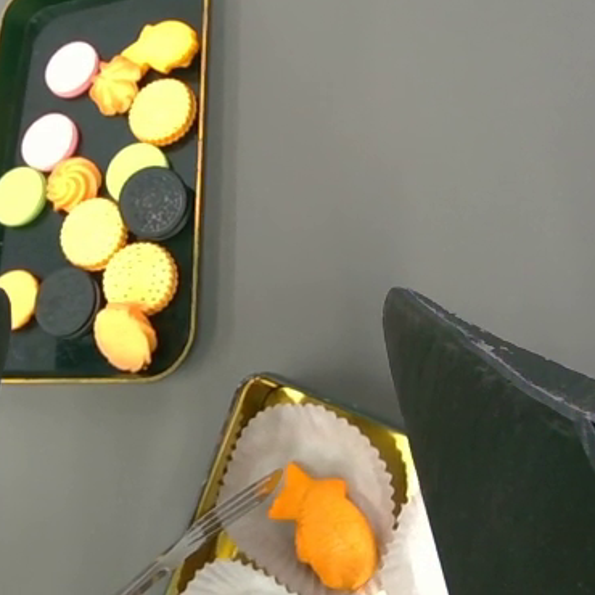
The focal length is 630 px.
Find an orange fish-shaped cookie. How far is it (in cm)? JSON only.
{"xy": [336, 544], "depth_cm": 28.6}
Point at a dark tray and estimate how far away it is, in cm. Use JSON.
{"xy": [102, 5], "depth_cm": 49.8}
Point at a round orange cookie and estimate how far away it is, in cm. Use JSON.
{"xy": [140, 275], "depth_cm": 38.6}
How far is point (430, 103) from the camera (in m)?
0.369
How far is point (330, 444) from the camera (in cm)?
31.7
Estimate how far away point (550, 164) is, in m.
0.331
